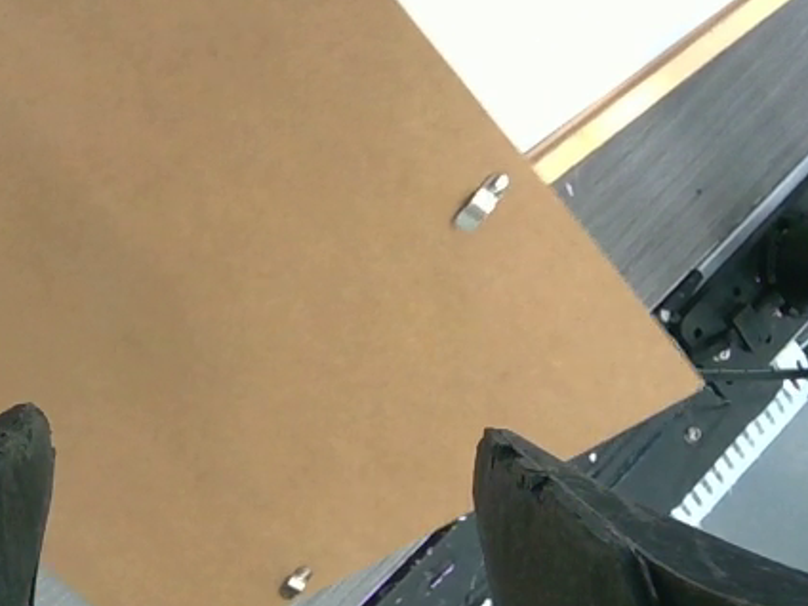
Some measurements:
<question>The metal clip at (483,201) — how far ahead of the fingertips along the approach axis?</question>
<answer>5.2 inches</answer>
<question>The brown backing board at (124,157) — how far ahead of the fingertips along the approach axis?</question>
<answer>6.2 inches</answer>
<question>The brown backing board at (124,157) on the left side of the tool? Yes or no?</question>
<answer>Yes</answer>
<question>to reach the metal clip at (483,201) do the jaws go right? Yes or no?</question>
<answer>Yes</answer>
